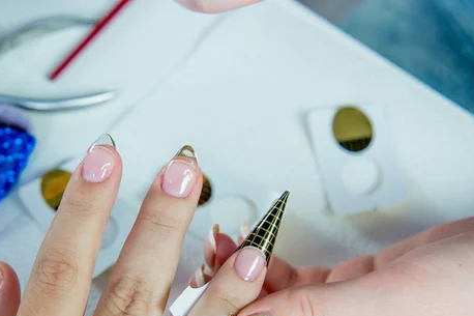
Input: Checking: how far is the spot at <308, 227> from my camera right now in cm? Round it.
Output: 37
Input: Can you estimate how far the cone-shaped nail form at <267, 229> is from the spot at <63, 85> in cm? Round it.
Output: 14
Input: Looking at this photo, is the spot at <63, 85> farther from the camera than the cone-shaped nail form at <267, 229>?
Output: yes
